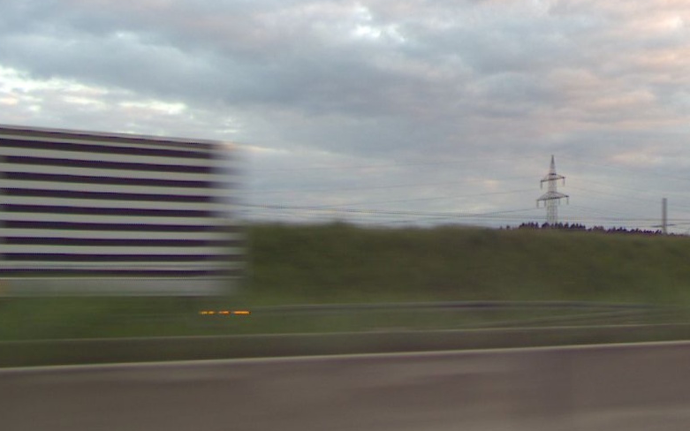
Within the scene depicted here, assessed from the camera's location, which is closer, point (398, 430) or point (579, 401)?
point (398, 430)

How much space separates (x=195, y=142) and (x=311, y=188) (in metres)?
2.36

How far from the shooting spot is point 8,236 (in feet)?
53.7

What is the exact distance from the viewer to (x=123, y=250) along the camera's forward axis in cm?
1689

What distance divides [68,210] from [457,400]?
12.4m

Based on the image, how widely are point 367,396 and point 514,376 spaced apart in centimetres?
108

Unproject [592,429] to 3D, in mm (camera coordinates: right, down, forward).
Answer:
(1757, 1473, 5975)

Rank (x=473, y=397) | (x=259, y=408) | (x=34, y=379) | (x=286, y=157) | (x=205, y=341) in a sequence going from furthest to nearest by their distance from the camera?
(x=286, y=157) → (x=205, y=341) → (x=473, y=397) → (x=259, y=408) → (x=34, y=379)

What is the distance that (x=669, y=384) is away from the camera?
20.7ft

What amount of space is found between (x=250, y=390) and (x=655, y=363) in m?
3.04

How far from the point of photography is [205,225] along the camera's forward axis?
1742 centimetres

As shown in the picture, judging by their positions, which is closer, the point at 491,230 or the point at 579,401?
the point at 579,401

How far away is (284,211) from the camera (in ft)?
58.8

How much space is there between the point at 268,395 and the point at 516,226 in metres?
30.4

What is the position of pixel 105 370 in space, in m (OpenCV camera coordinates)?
(-1.28, 0.82, 5.10)

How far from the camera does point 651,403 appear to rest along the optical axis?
6.20 meters

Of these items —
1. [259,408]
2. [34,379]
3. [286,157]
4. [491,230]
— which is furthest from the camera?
[491,230]

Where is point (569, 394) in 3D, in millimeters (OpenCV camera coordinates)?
(1587, 1221, 5976)

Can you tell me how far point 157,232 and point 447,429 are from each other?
1222 cm

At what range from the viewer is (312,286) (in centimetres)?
1791

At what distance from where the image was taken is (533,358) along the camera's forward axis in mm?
5955

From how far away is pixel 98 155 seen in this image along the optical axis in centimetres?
1694

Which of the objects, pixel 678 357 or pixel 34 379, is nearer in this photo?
pixel 34 379
